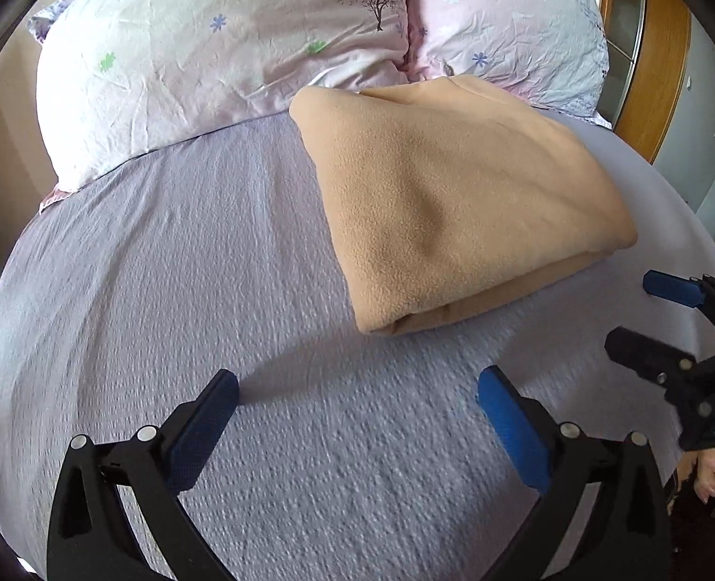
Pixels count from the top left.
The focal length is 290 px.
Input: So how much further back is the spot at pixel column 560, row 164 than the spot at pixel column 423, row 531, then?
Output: 6.0 cm
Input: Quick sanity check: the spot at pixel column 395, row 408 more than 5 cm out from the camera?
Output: yes
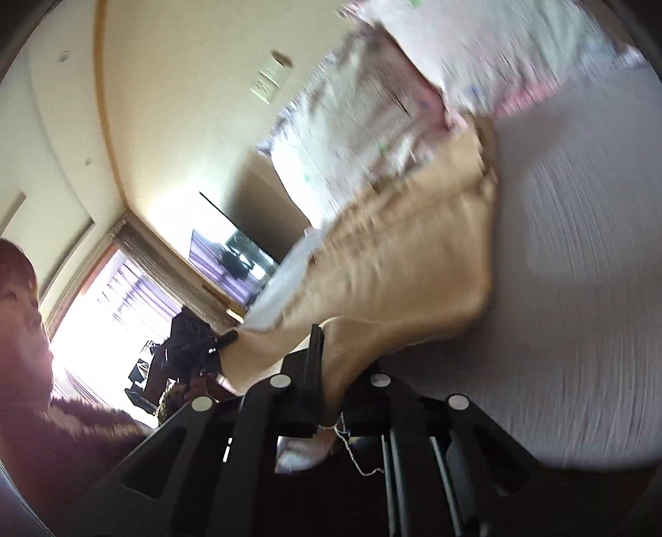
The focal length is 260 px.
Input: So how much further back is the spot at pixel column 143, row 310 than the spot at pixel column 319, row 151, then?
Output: 233.9 cm
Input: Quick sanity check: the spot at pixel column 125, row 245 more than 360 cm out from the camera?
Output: no
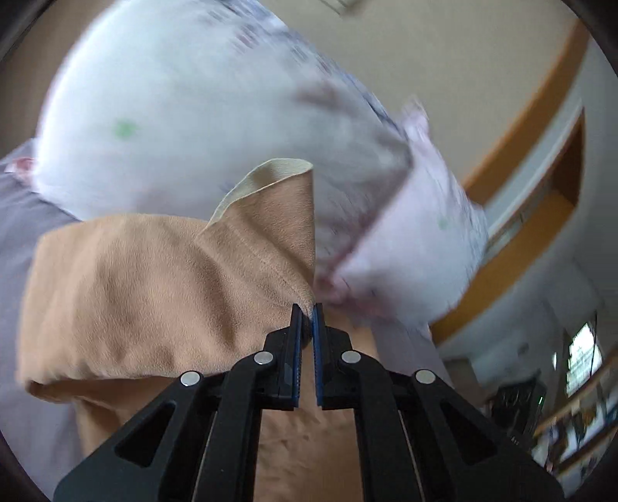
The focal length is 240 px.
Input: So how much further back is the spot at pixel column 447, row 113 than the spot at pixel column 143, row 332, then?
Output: 29.0 cm
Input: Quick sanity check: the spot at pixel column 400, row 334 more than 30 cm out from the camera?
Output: yes
